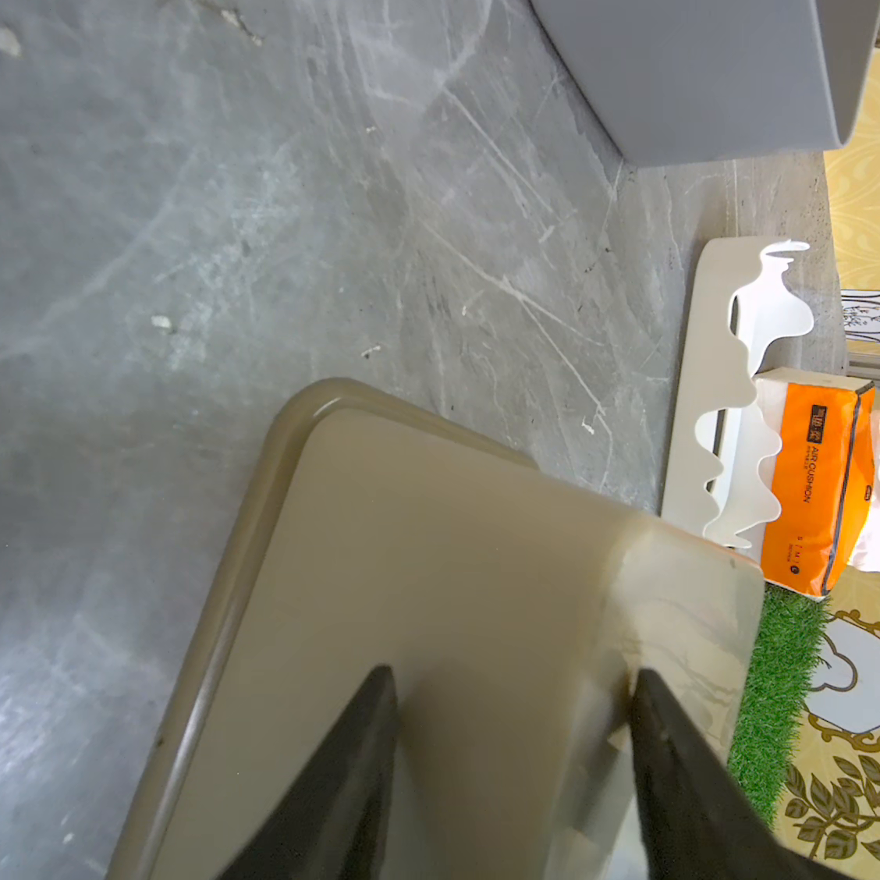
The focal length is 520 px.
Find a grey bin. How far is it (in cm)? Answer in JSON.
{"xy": [716, 47], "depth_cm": 16.5}
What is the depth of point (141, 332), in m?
0.11
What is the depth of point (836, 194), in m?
0.60
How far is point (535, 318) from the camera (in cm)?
21.3
